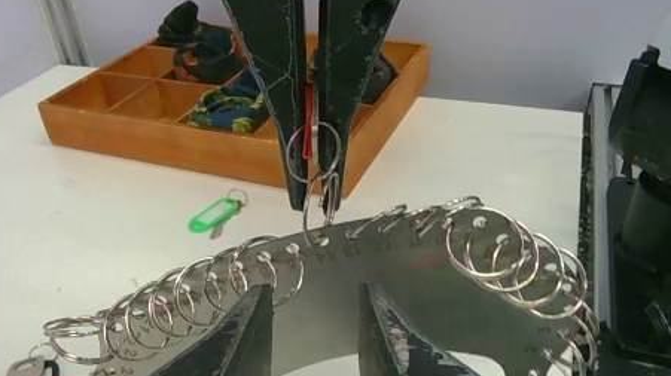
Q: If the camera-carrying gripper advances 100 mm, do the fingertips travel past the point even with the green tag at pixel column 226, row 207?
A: no
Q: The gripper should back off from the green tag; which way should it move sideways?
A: right
